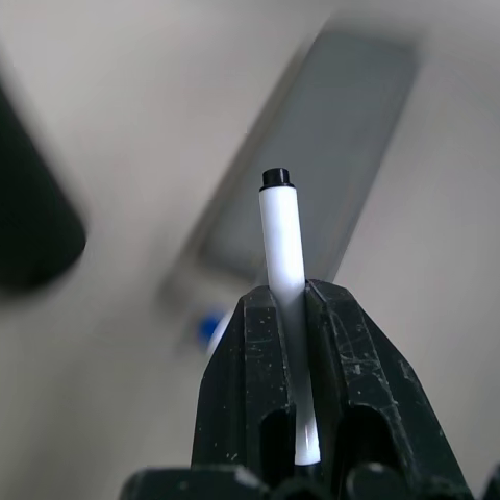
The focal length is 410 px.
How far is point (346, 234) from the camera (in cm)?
17.3
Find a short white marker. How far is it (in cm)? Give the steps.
Location: (281, 244)
Endpoints: (275, 168), (305, 464)
Span in the image = √((305 − 275)² + (464 − 168)²) = 298 px
True span ≈ 6.5 cm
Depth = focal length × true span ÷ span in the image = 410 × 6.5 ÷ 298 = 8.9 cm
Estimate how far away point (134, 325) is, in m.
0.170
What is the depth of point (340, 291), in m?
0.087
